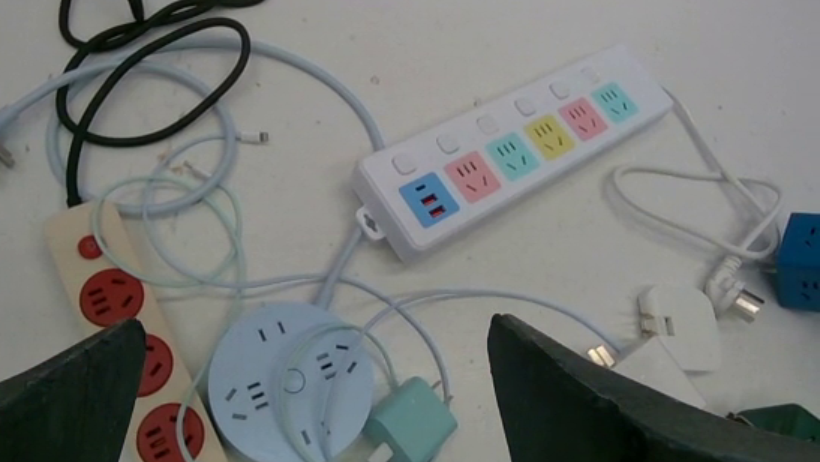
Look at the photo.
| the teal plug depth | 13.8 inches |
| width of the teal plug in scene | 1.7 inches |
